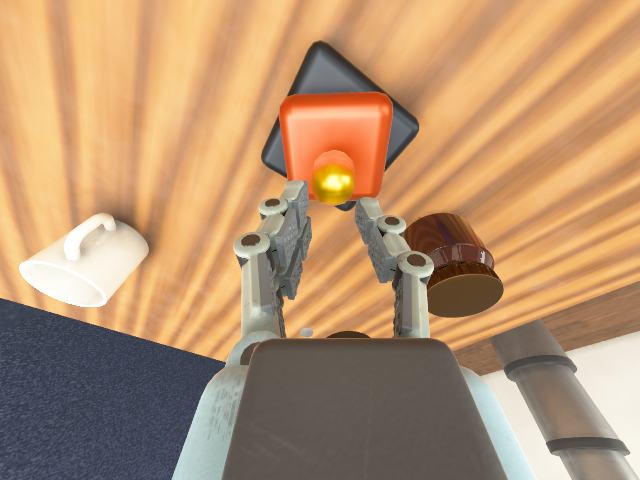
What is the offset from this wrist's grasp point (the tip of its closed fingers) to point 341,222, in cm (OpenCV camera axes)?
(1.8, -0.7, 13.5)

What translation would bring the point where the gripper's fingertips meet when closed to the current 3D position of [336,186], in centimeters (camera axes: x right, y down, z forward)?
(0.2, -1.8, -0.8)

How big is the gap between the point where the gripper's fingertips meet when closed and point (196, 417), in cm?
11.6

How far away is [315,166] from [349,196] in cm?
2.9

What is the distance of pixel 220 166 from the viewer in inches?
9.56

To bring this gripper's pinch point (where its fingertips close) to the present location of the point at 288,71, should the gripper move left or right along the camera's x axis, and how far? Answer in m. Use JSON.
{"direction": "left", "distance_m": 0.034}

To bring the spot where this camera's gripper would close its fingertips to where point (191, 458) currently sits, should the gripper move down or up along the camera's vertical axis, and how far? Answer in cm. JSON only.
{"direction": "down", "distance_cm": 5.5}

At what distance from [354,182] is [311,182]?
1.09 inches

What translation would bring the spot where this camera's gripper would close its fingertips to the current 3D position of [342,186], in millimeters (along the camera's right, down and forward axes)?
(5, -18, -7)

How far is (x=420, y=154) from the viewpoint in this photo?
0.723 ft

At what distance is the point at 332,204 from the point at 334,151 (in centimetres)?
3.6

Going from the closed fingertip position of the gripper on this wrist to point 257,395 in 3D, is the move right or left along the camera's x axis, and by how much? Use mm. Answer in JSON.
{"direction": "left", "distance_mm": 17}

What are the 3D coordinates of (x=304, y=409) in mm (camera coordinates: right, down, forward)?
(-2, 21, 29)

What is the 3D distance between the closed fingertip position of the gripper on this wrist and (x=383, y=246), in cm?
4.6

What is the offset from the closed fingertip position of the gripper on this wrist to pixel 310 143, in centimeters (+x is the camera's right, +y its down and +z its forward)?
(-1.5, -5.9, 2.7)

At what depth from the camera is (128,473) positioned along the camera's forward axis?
0.906 m

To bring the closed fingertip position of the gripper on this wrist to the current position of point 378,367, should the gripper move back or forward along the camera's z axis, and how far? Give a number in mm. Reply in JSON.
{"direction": "back", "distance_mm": 113}

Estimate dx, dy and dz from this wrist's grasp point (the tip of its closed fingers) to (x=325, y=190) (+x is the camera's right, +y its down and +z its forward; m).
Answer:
(-0.005, -0.016, -0.006)

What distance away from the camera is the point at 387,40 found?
6.63 inches

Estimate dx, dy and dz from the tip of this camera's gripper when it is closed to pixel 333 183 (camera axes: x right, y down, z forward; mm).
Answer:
(0, -19, -9)
